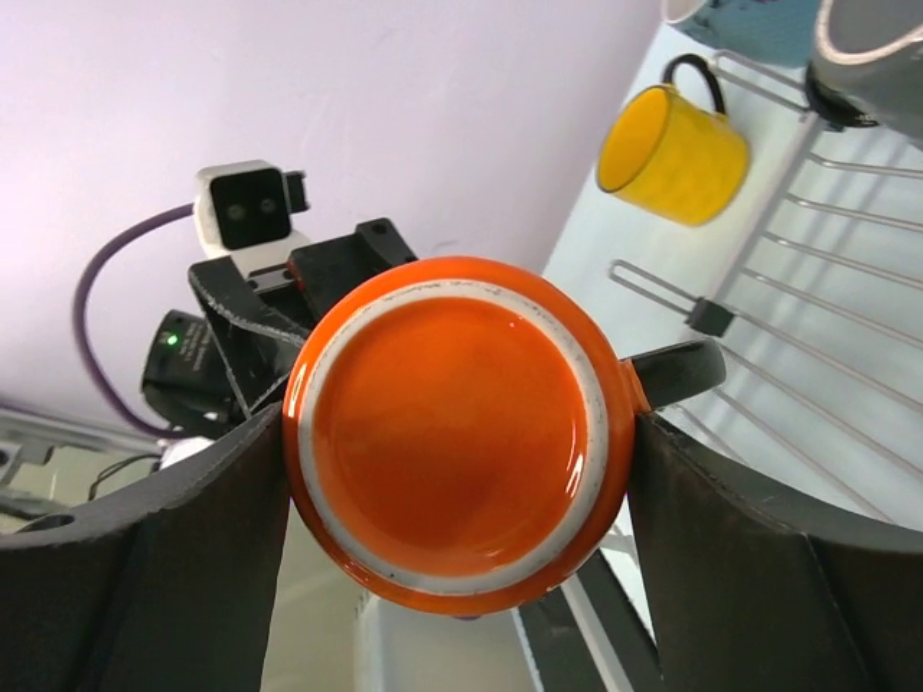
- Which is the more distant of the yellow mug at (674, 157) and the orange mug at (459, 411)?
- The yellow mug.
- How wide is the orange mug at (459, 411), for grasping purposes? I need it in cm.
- 7.7 cm.
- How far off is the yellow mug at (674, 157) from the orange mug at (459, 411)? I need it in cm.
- 35.7 cm.
